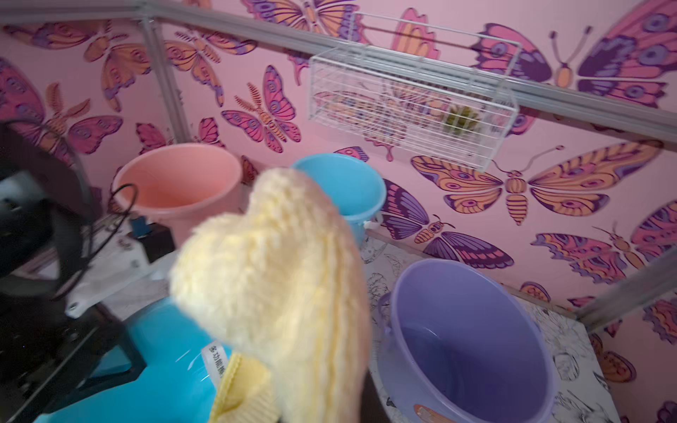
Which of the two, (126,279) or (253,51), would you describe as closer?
(126,279)

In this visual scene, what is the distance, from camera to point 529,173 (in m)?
0.463

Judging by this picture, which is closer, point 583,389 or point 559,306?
point 583,389

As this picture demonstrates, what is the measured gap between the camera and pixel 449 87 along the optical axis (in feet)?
1.355

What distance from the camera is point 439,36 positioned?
40.8cm

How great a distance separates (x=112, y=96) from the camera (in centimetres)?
57.8

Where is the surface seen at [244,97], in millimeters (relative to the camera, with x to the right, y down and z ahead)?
(-229, -269, 621)

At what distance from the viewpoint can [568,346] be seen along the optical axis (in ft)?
1.663

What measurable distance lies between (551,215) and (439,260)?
0.294 meters

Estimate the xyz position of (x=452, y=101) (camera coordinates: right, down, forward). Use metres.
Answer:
(0.215, -0.178, 0.428)

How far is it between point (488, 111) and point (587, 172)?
252 mm

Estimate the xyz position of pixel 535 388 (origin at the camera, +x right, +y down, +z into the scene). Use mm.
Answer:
(251, 210, 294)

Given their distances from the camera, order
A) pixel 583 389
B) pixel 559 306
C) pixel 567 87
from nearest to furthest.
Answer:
pixel 567 87 < pixel 583 389 < pixel 559 306

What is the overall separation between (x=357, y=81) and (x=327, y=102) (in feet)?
0.261

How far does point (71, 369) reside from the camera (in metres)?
0.178

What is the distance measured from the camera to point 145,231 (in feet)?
0.771

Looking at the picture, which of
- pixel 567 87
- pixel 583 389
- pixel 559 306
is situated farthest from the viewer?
pixel 559 306

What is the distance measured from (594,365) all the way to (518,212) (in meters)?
0.324

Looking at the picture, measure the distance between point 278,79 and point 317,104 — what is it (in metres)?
0.110

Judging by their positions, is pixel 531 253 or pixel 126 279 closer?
pixel 126 279

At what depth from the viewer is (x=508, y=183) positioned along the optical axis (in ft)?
1.598

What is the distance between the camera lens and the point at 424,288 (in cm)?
41.9
